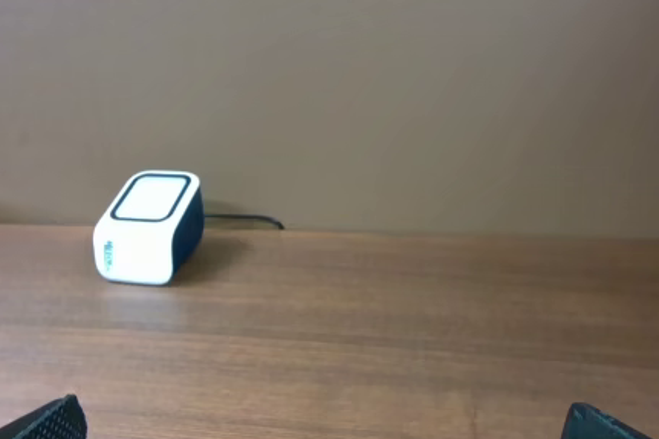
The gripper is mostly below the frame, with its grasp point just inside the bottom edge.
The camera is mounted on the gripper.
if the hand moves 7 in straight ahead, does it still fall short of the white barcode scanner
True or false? True.
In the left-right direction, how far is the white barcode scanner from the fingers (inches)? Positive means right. -7.0
